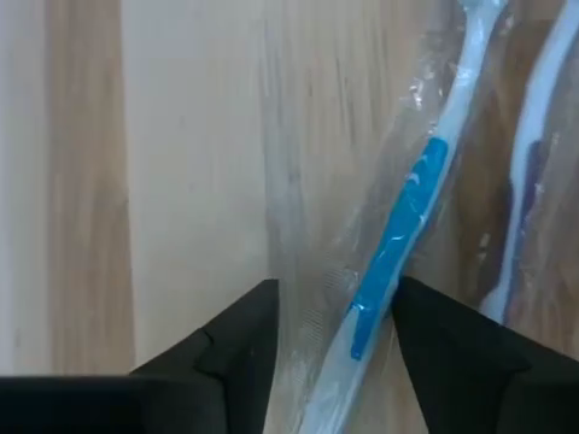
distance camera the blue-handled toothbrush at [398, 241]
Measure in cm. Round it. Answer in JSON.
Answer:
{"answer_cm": 10}
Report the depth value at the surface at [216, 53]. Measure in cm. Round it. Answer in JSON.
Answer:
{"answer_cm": 11}
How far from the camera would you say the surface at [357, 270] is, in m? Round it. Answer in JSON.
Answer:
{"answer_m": 0.11}
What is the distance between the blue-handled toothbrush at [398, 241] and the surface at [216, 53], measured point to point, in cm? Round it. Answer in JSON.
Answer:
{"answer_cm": 7}
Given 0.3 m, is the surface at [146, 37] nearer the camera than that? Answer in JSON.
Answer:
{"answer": true}
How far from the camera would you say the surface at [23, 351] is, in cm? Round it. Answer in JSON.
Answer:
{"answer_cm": 13}
